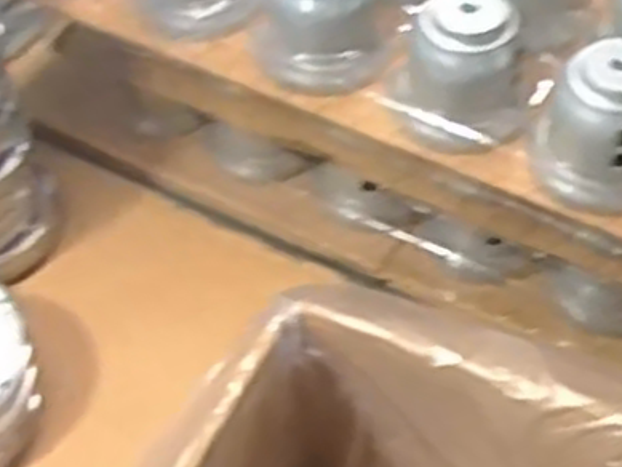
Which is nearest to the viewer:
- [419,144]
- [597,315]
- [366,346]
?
[366,346]

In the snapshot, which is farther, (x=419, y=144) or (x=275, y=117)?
(x=275, y=117)

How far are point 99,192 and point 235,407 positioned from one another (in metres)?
0.401

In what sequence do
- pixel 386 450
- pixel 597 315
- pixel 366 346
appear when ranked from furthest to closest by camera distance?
pixel 597 315, pixel 386 450, pixel 366 346

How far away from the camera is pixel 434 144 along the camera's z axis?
0.719m

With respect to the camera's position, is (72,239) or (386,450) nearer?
(386,450)

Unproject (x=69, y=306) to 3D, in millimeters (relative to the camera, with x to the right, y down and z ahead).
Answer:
(-188, 57, 882)

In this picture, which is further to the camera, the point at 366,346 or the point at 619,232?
the point at 619,232

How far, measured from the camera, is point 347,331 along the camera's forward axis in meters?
0.587

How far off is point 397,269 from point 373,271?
20mm

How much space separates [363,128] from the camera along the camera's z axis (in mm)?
747

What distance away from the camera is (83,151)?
35.93 inches

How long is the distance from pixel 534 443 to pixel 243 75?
33.1cm

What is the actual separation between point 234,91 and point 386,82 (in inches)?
5.74

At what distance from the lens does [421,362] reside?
0.577 m

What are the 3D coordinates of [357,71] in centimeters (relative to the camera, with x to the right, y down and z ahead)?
(3.2, -11.0, 74.6)

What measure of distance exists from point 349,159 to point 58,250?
248mm

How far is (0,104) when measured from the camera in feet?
2.584

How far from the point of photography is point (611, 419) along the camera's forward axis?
543mm

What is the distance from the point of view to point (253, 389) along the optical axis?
0.569 meters

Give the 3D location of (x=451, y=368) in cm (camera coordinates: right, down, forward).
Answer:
(7.4, 7.0, 57.0)

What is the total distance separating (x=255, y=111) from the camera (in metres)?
0.847

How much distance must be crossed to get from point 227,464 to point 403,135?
0.267 metres
